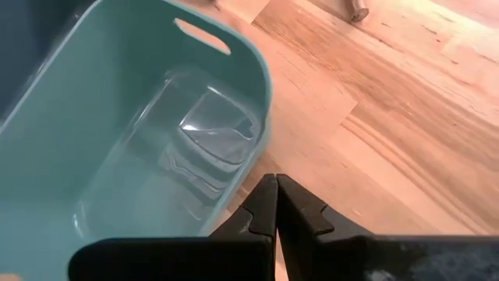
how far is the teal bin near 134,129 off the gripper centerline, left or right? left by 119 millimetres
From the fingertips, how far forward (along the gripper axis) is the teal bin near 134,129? around 122 millimetres
